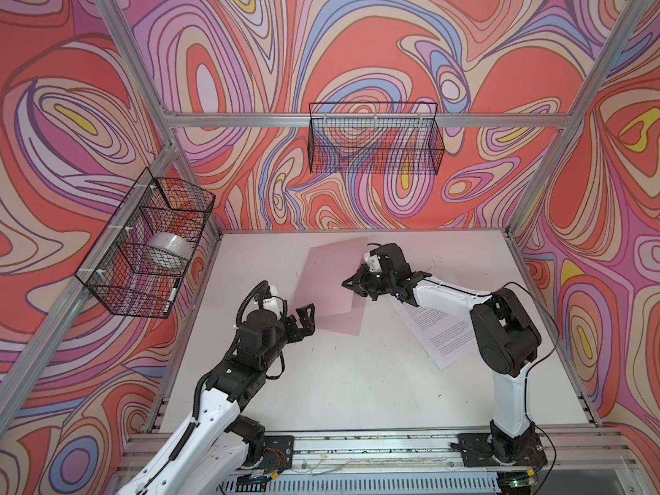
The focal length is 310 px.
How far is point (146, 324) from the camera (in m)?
0.853
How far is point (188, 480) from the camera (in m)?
0.517
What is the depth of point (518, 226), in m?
1.243
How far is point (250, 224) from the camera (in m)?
1.254
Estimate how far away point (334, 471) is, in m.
0.721
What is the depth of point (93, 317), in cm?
67.7
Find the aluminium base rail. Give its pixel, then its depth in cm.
(419, 461), 73.5 cm
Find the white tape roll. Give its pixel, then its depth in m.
(163, 247), 0.720 m
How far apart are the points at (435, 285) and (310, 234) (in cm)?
70.7
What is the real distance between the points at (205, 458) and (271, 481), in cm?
22.0
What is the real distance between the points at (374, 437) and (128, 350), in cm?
65.6
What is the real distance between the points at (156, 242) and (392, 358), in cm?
69.6
